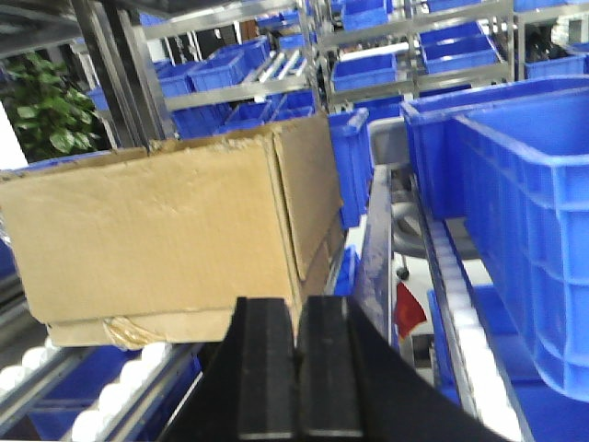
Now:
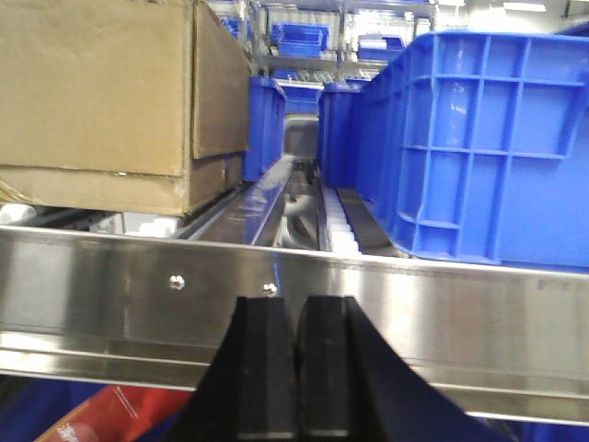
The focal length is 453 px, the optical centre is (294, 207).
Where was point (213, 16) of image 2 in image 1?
[290, 125]
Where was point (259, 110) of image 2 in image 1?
[346, 159]
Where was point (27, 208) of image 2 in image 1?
[164, 346]
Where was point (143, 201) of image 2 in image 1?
hidden
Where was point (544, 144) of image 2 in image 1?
out of view
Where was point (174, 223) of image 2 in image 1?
hidden
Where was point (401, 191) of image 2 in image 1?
[537, 309]
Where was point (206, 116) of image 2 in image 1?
[304, 228]
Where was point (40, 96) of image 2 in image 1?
[153, 251]
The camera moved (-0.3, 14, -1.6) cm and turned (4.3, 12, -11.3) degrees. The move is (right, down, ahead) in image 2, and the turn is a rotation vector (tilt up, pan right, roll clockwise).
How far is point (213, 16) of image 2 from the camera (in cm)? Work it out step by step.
Match in image 1: (290, 125)
Lens distortion: small
With the camera's turn undone = (290, 125) rotated by (-4.3, -12, 11.3) degrees = (208, 150)
Parallax in y = 150 − 16 = 134 px
Pixels from centre = 150 − 207 = -57 px
Depth = (focal length × move down − pixels from centre × move ahead) / parallax = (453 × 14 − (-57) × (-1.6)) / 134 = (6342 − 91.2) / 134 = 6250.8 / 134 = 46.6 cm
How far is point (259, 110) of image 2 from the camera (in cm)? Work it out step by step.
Match in image 1: (346, 159)
Lens distortion: small
With the camera's turn undone = (346, 159) rotated by (-4.3, -12, 11.3) degrees = (256, 195)
Parallax in y = 195 − 110 = 85 px
Pixels from centre = 195 − 207 = -12 px
Depth = (focal length × move down − pixels from centre × move ahead) / parallax = (453 × 14 − (-12) × (-1.6)) / 85 = (6342 − 19.2) / 85 = 6322.8 / 85 = 74.4 cm
